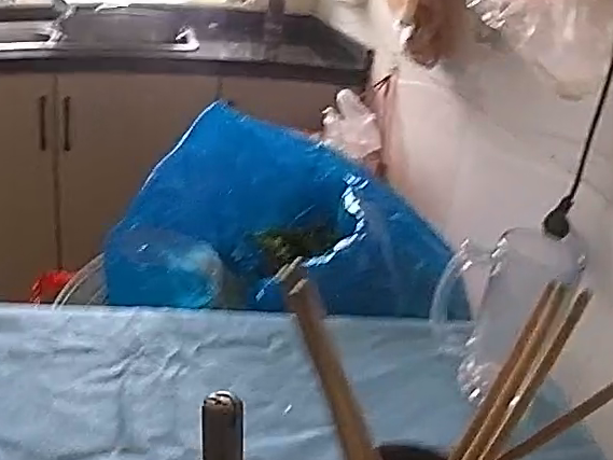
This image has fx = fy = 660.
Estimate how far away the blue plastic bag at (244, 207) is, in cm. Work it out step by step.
True size ≈ 38.5 cm
Endpoints: (132, 202), (420, 216)
Size in the image = √((420 - 132)² + (216 - 202)²) = 288 px
Distance = focal length · true size / size in the image = 660 · 38.5 / 288 = 88.2 cm
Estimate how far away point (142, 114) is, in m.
1.451
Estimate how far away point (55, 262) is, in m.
1.629
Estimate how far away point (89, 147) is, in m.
1.476
